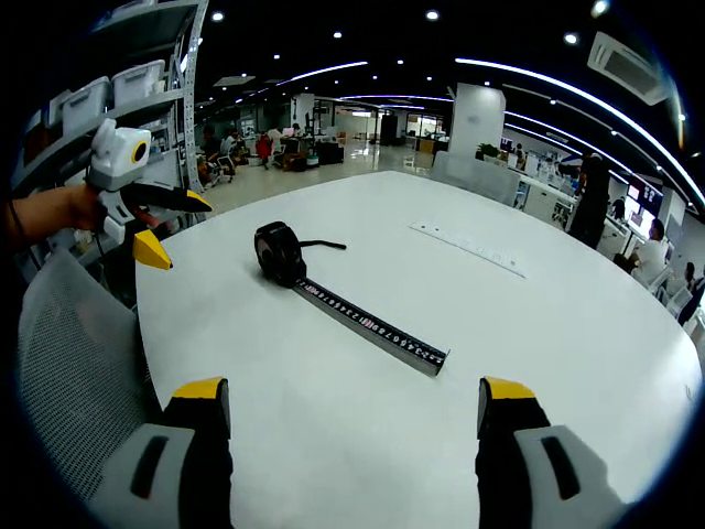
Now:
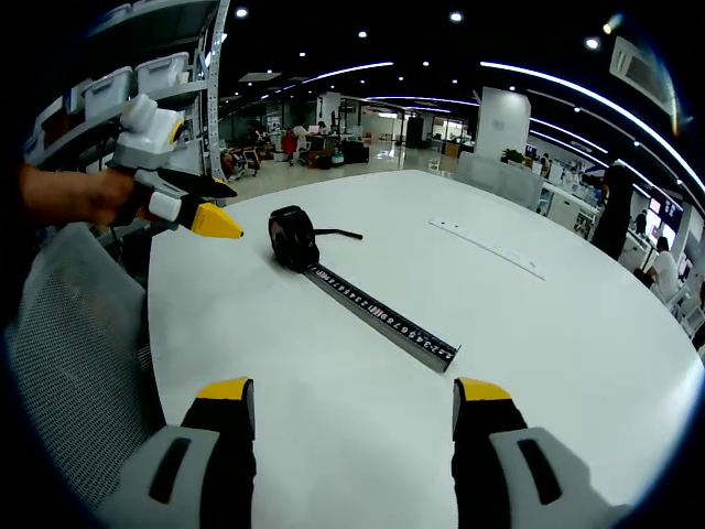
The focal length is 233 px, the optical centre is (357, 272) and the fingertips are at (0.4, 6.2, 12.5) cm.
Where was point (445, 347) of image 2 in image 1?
[435, 352]
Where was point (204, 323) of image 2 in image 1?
[195, 339]
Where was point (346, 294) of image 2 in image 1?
[337, 308]
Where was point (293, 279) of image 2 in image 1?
[282, 294]
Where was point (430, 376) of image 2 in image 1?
[422, 381]
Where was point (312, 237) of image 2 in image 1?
[298, 253]
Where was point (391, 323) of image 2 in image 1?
[383, 333]
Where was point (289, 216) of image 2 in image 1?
[275, 233]
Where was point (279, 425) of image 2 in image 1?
[271, 431]
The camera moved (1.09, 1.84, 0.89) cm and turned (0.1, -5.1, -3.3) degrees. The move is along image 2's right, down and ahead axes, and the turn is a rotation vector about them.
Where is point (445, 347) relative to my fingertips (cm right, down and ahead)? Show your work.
Match in image 1: (435, 352)
Lens distortion: too large to triangulate
Estimated depth ≈ 22.3 cm
Right of the camera ≈ 9.2 cm
Down from the camera ≈ 7.8 cm
Offset = (right, down, depth) - fingertips = (9.2, 7.8, 22.3) - (0.4, 6.2, 12.5) = (8.8, 1.6, 9.8) cm
Between the fingers? no
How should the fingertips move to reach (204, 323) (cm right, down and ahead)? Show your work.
Match in image 1: (195, 339)
Lens distortion: too large to triangulate
Estimated depth ≈ 24.7 cm
Right of the camera ≈ -19.6 cm
Down from the camera ≈ 6.5 cm
Offset = (right, down, depth) - fingertips = (-19.6, 6.5, 24.7) - (0.4, 6.2, 12.5) = (-20.0, 0.3, 12.2) cm
Between the fingers? no
